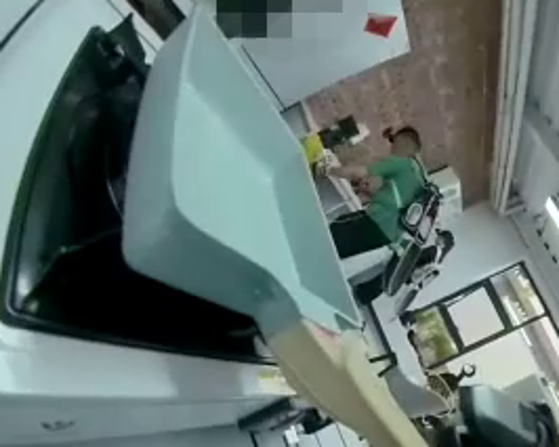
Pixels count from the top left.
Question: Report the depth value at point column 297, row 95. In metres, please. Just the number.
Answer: 2.09

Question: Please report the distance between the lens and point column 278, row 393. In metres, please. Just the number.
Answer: 0.19

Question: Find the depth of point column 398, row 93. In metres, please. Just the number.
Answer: 2.80

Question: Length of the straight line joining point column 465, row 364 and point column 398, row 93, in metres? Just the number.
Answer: 3.40

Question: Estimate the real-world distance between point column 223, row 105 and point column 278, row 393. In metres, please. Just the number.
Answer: 0.21

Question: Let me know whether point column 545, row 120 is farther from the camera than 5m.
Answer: no

